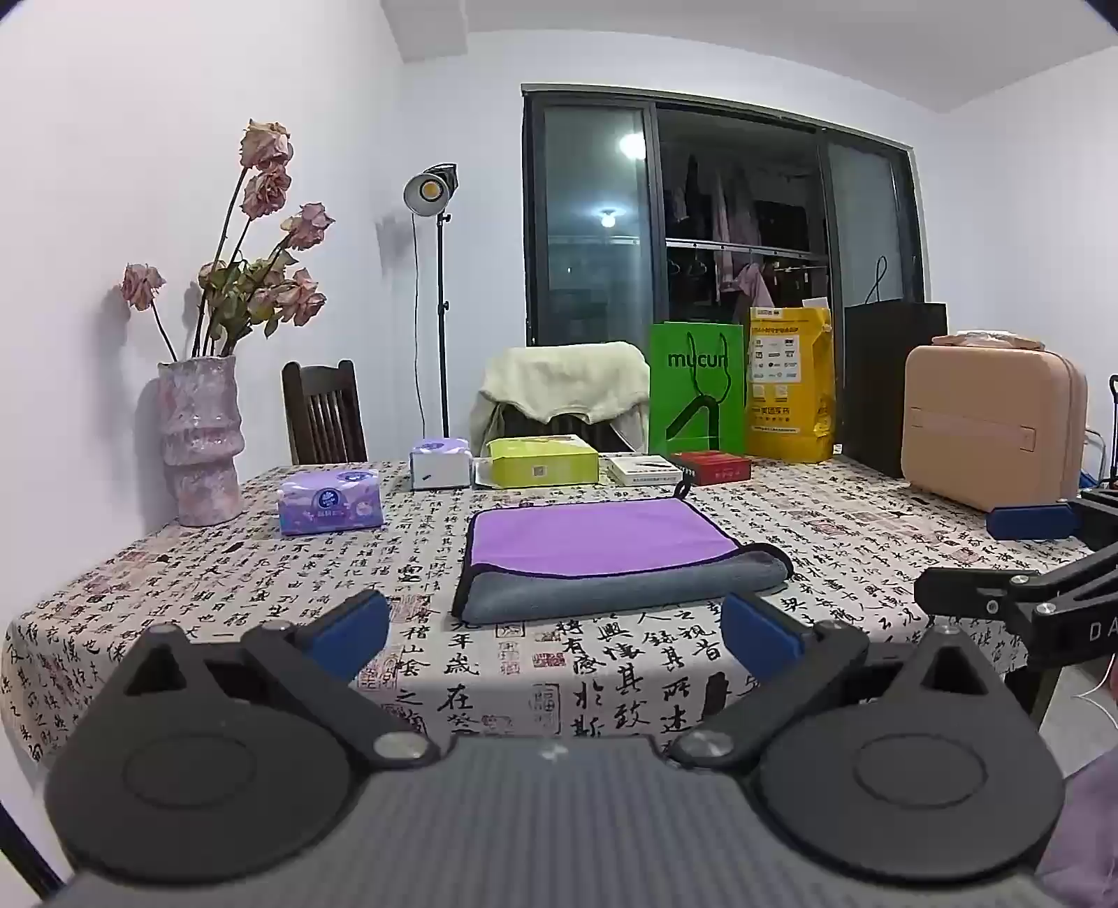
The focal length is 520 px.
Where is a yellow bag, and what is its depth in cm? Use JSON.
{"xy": [789, 341], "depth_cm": 91.8}
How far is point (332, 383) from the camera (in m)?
1.382
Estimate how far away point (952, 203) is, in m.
2.280
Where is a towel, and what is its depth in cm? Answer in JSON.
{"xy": [595, 383], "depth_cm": 177.8}
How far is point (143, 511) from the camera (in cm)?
57.8
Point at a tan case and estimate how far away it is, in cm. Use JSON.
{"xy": [996, 424], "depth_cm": 50.9}
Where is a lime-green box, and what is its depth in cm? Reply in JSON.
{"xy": [541, 458], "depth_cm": 82.0}
